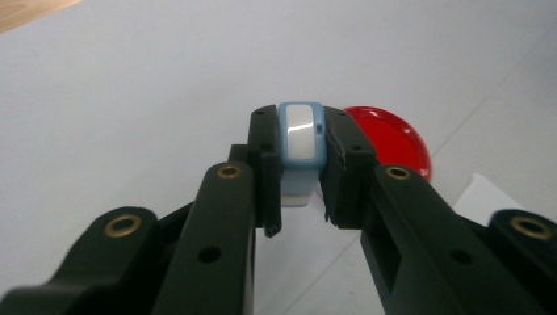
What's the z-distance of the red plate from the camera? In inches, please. 7.4 inches
